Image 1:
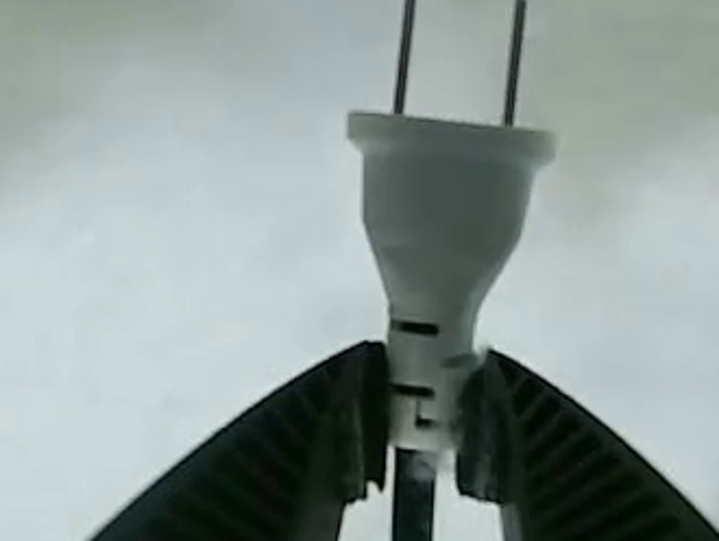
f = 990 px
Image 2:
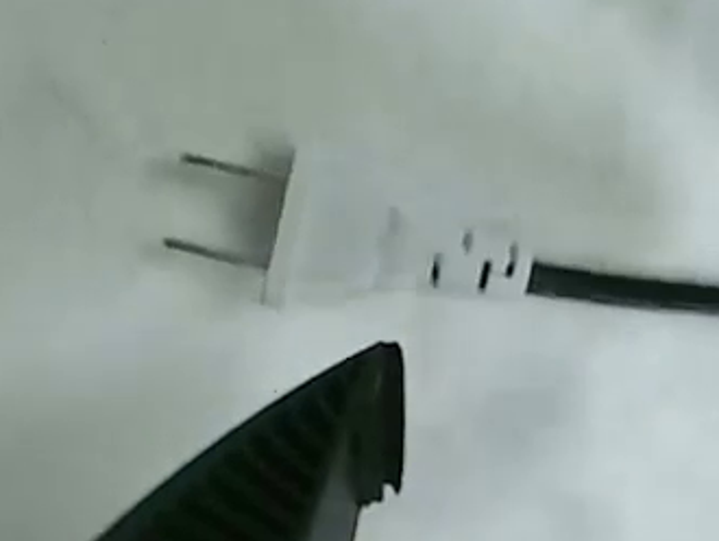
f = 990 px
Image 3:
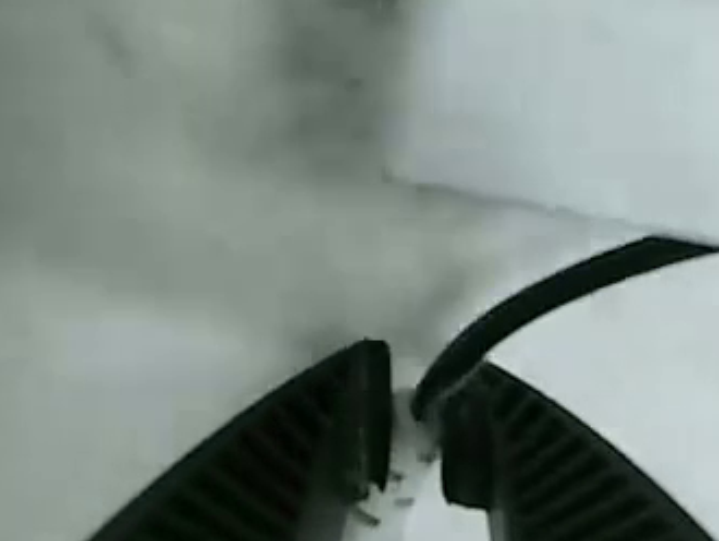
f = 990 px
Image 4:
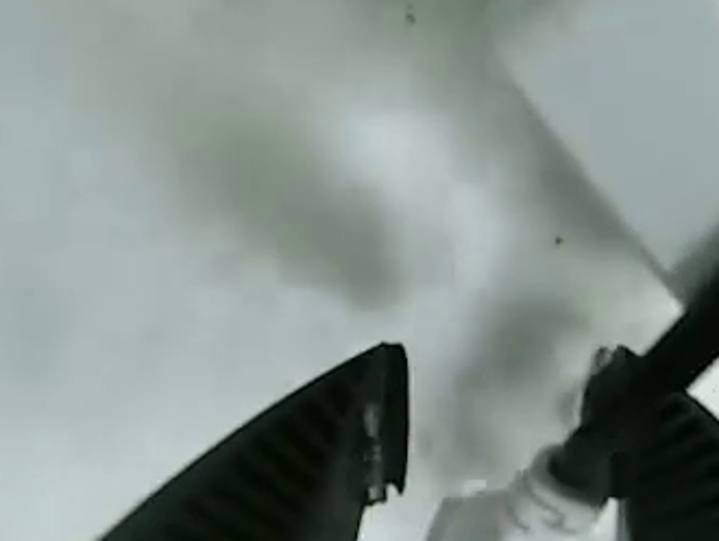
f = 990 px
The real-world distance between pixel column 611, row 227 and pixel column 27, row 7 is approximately 0.071 m.
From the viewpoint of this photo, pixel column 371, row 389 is 0.119 m away.
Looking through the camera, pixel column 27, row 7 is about 0.112 m away.
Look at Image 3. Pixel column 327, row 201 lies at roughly 0.119 m from the camera.
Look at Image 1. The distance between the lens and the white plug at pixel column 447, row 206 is 0.117 m.
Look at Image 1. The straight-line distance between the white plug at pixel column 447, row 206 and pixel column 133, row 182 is 0.054 m.
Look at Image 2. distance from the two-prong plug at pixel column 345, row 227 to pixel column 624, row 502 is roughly 0.063 m
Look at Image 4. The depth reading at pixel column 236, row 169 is 0.119 m.
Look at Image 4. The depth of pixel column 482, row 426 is 0.136 m.
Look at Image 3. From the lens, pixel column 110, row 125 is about 0.116 m away.
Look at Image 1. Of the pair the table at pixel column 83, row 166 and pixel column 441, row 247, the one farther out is the table at pixel column 83, row 166.
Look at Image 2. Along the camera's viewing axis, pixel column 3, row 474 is 0.167 m out.
